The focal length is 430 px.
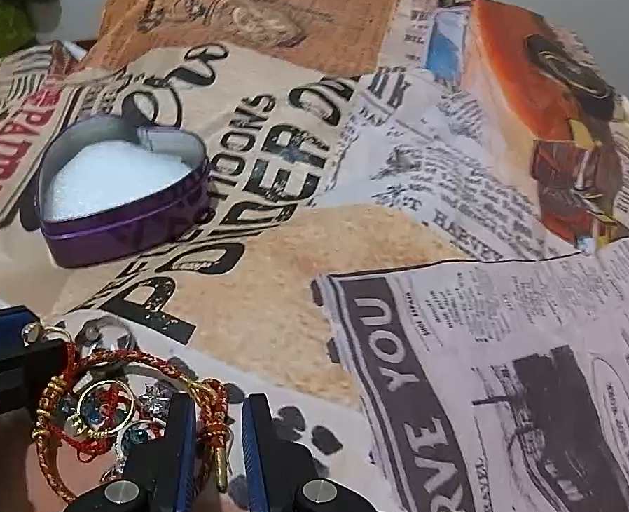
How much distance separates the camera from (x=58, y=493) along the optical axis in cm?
9.6

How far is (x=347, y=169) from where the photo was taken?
273mm

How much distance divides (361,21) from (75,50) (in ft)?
2.05

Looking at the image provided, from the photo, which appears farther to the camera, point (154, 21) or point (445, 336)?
point (154, 21)

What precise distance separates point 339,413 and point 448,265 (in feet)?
0.33

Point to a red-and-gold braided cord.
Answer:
(215, 403)

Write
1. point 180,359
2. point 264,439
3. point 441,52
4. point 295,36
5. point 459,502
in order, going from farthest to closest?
point 441,52
point 295,36
point 180,359
point 459,502
point 264,439

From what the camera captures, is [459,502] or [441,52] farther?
[441,52]

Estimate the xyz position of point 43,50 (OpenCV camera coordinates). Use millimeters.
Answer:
(-592, -508, 784)

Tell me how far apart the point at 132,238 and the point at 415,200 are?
148mm

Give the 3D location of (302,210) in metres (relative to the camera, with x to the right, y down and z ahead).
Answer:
(-0.006, -0.023, 0.226)

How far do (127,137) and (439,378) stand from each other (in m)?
0.22

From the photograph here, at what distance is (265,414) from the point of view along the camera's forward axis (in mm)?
104

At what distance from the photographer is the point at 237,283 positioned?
0.549ft

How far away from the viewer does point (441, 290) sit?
0.643 feet

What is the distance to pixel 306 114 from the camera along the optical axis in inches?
11.34

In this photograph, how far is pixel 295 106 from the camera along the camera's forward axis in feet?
0.95

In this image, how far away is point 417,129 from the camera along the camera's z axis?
341 mm
